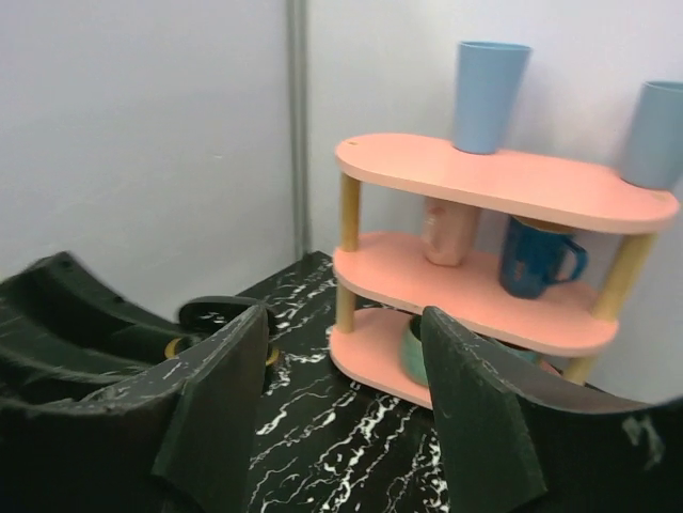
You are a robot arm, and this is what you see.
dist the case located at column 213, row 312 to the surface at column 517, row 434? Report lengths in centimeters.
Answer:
18
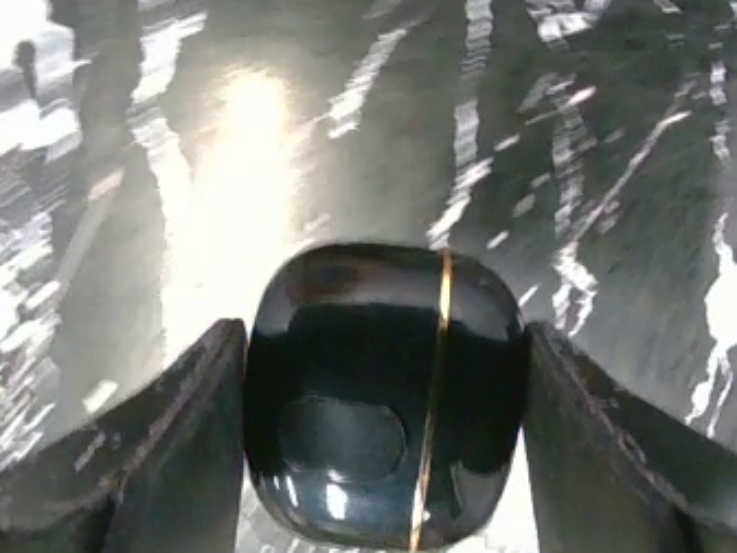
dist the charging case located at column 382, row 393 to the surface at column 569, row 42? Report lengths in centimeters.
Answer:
10
